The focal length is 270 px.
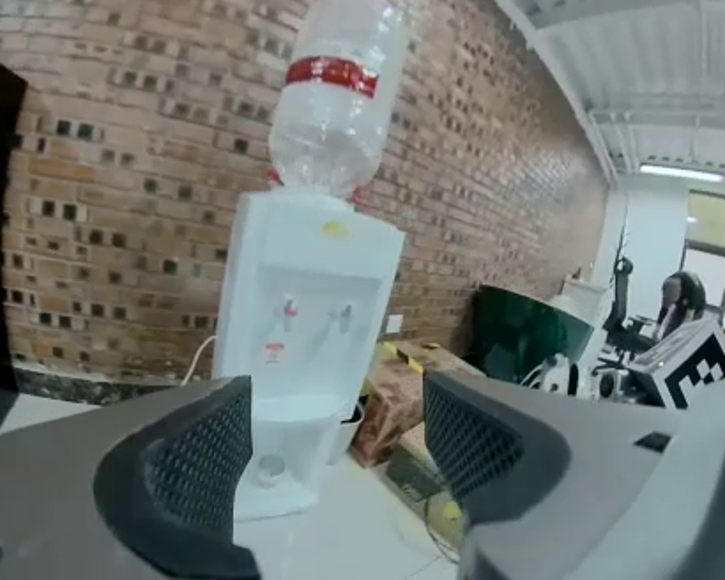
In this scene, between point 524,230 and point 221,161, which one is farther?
point 524,230

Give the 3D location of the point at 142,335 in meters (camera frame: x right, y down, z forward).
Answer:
(-0.727, 0.179, 0.735)

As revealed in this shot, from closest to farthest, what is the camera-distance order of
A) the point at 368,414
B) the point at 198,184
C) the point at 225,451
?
the point at 225,451 < the point at 198,184 < the point at 368,414

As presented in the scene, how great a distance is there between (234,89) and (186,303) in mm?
717

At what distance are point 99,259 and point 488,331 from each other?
6.015 ft

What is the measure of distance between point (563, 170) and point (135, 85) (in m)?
3.039

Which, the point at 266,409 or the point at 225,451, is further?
the point at 266,409

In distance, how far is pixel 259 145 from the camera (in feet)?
2.400

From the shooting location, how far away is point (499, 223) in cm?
161.3

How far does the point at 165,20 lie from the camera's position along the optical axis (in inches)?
16.16

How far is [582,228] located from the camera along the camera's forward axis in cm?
282.3

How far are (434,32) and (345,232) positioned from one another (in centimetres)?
125.0

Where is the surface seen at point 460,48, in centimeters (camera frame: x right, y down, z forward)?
(54.7, -121.2, 100.7)

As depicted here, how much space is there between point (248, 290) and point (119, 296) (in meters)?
0.629

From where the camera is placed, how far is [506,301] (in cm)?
133.2

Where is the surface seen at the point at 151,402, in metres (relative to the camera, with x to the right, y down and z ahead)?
(-0.060, 0.035, 0.063)

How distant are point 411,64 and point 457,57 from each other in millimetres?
356

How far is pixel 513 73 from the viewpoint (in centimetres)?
128.5

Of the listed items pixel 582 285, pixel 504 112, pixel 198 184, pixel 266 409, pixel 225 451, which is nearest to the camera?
pixel 225 451

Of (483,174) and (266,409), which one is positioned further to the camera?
(483,174)

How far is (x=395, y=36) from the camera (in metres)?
0.398

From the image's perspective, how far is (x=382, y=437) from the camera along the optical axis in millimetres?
889

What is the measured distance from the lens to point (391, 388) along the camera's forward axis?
94.9 centimetres
